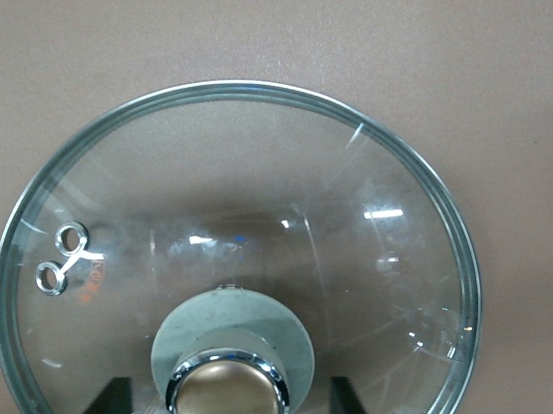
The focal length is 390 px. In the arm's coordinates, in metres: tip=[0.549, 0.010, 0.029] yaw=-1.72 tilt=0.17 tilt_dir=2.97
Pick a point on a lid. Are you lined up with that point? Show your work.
Lid: at (382, 200)
Spot straight below the gripper: (231, 389)
Error right in the picture ≈ 0.072 m
Error up in the picture ≈ 0.074 m
Picture right, in the arm's axes = (cos(yaw), sin(yaw)) = (cos(-1.72), sin(-1.72)) = (-0.149, -0.989)
Picture up, in the arm's axes = (-sin(yaw), cos(yaw)) = (0.989, -0.149)
Move = error right × picture right + error up × picture up = 0.072 × (-0.149, -0.989) + 0.074 × (0.989, -0.149) = (0.062, -0.082) m
Target = tip + move = (0.549, 0.010) + (0.062, -0.082) = (0.611, -0.072) m
Distance to move = √(0.062² + (-0.082)²) = 0.103 m
Lined up (within 0.02 m)? 0.103 ≥ 0.02, so no
